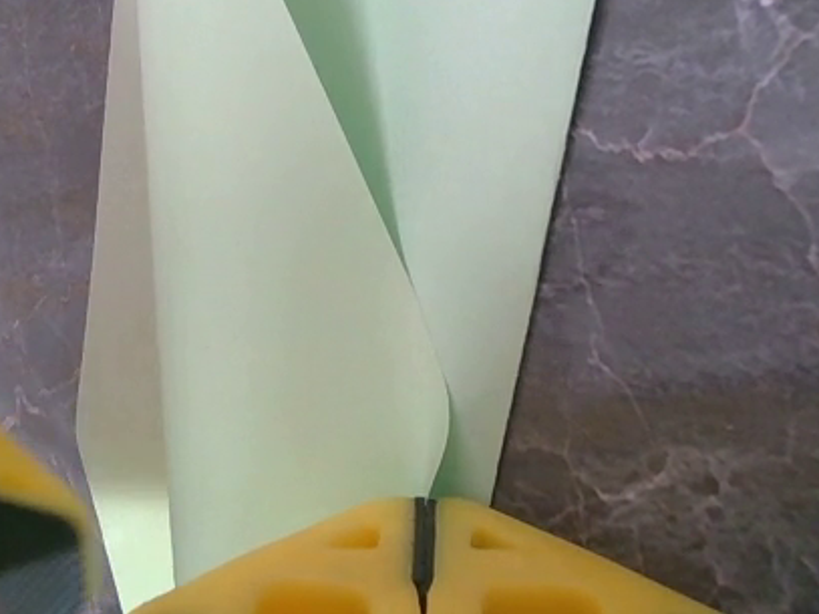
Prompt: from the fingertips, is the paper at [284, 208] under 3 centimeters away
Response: no

